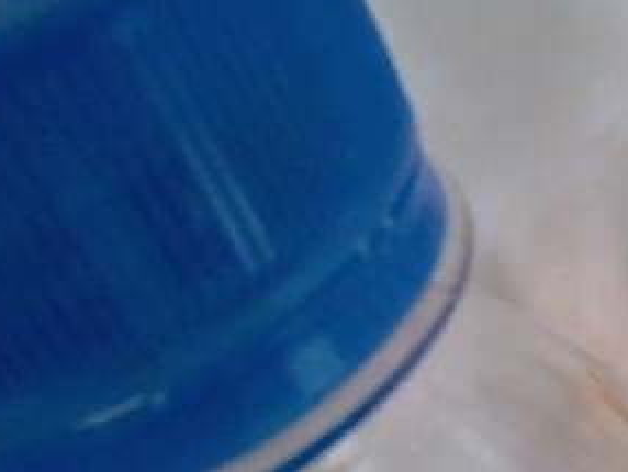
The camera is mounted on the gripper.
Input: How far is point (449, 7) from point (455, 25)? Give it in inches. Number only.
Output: 0.1
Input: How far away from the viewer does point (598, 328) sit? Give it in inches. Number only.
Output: 5.5
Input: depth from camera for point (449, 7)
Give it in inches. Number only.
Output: 4.6
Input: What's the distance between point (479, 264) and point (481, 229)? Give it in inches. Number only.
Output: 0.2
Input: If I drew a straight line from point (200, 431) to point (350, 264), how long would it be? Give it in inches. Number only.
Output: 1.1
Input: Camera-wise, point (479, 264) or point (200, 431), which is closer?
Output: point (200, 431)
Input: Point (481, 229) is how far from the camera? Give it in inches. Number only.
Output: 4.9
